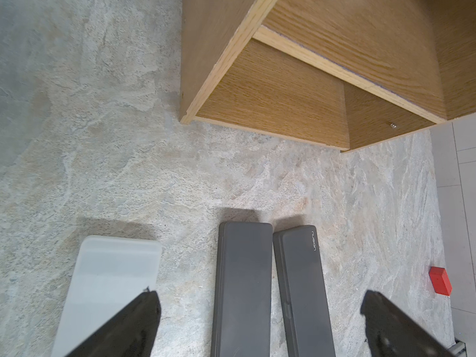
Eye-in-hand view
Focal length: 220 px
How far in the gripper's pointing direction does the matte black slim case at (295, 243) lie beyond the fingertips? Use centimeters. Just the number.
17.0
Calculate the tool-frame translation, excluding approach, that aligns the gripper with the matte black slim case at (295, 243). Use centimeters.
4.4 to the right, 13.6 down
